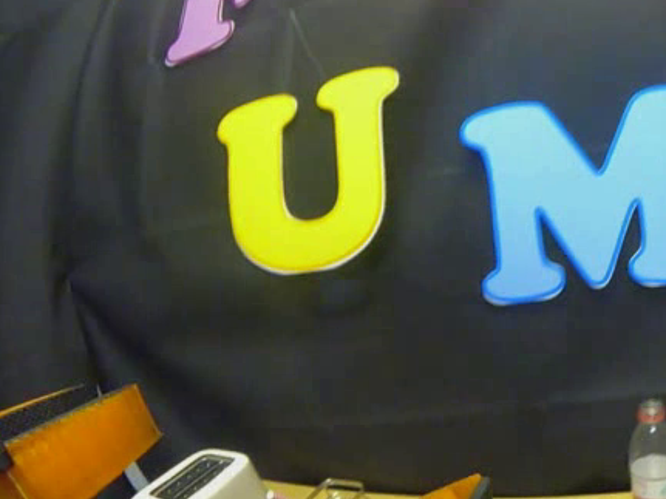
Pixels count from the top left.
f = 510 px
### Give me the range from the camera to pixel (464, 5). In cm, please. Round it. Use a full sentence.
The distance between the camera and pixel (464, 5) comes out to 64cm.

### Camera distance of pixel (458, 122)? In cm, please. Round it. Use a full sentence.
Relative to the camera, pixel (458, 122) sits at a depth of 65cm.

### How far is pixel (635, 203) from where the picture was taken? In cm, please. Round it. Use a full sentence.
Looking through the camera, pixel (635, 203) is about 53cm away.

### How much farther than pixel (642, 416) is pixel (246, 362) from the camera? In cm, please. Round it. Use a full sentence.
The distance from the camera to pixel (246, 362) minus the distance to pixel (642, 416) comes out to 38cm.

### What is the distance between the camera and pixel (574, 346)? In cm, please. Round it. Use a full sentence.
The camera sees pixel (574, 346) at a depth of 58cm.

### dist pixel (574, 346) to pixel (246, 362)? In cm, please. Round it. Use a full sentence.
The actual distance between pixel (574, 346) and pixel (246, 362) is close to 54cm.

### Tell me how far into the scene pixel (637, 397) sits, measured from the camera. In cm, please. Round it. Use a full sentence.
Pixel (637, 397) has a depth from the camera of 54cm.

